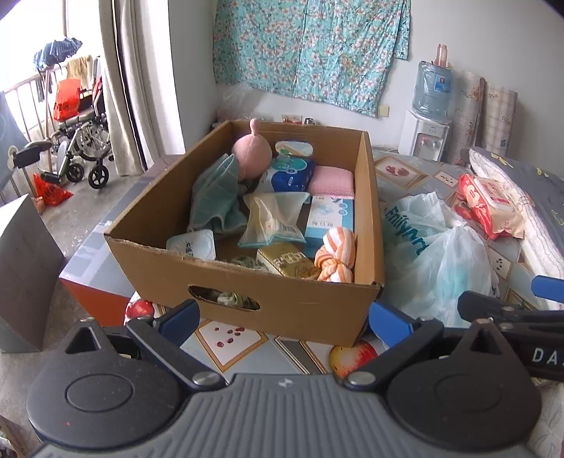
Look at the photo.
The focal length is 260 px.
| depth order pixel (345, 85) vs pixel (55, 234) - farther | Pixel (345, 85) |
| camera-to-pixel (320, 359) distance | 28.5 cm |
| pixel (120, 254) depth | 27.5 cm |
| pixel (175, 150) z-depth | 153.7 cm |
| depth reading for pixel (186, 297) | 29.7 cm |
| pixel (400, 150) z-depth | 174.6 cm |
| range pixel (120, 254) to pixel (175, 150) | 147.9 cm |
